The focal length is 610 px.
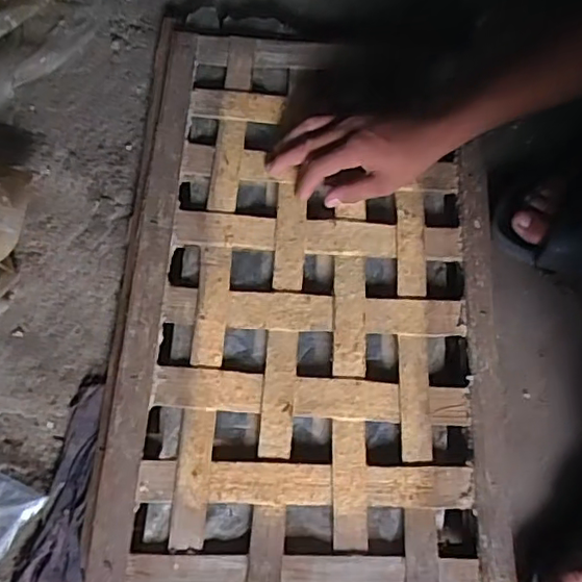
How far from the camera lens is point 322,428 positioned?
1.765 ft

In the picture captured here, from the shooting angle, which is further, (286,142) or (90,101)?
(90,101)

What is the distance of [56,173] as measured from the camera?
61.7 cm

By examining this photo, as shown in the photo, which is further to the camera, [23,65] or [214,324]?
[23,65]

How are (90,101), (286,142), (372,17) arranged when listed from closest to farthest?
(286,142), (90,101), (372,17)

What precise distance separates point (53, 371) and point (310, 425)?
0.232 meters

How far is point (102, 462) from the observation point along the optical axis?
1.665 feet

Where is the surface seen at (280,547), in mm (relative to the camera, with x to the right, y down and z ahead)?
(-8, 205, 500)

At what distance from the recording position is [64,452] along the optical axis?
1.754 ft

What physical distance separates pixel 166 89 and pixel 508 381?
1.443 feet

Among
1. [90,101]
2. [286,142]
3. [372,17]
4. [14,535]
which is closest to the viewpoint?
[14,535]

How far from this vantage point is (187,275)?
575 mm

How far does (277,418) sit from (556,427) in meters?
0.260

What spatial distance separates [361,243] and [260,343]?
0.441ft

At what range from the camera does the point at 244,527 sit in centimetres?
51.2

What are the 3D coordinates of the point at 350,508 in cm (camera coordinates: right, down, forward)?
(5.0, 18.0, 51.3)

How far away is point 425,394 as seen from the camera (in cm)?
54.0

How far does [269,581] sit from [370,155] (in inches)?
14.13

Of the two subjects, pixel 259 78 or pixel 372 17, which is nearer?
pixel 259 78

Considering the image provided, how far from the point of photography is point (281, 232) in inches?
22.80

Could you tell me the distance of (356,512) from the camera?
0.512 meters

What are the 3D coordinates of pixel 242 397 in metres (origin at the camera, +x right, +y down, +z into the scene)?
(-0.042, 0.092, 0.538)

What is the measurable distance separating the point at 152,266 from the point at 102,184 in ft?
0.395
